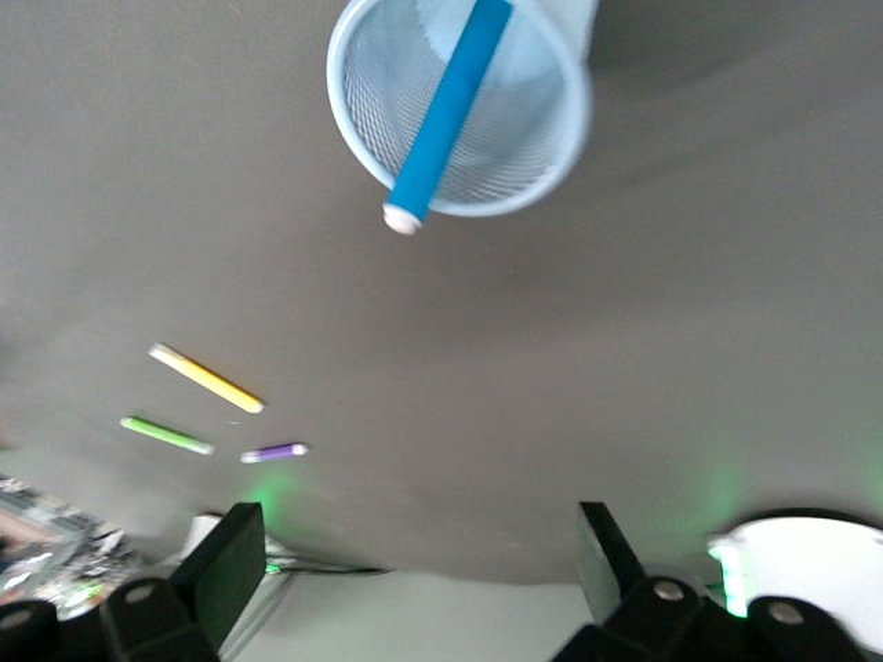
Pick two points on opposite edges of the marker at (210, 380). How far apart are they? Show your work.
Real size ~ 13.9 cm
Endpoints: (151, 346), (261, 410)
Size in the image = sqrt((261 - 151)**2 + (410 - 346)**2) = 127 px
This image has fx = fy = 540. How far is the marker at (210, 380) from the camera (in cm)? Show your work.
Depth = focal length * real size / size in the image = 540 * 13.9 / 127 = 59.1 cm
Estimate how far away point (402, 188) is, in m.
0.197
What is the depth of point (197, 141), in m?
0.350
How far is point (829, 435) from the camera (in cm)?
41.3
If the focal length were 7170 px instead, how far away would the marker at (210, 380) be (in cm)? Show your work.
Depth = focal length * real size / size in the image = 7170 * 13.9 / 127 = 784.7 cm
